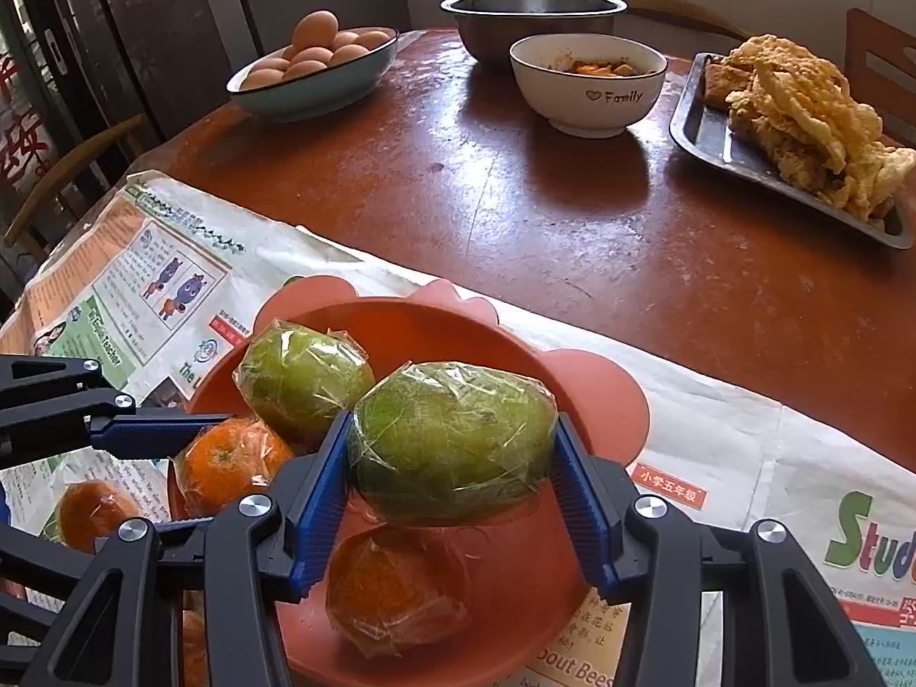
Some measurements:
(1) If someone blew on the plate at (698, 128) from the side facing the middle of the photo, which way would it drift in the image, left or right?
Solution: right
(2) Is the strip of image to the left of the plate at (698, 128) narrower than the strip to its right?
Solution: no
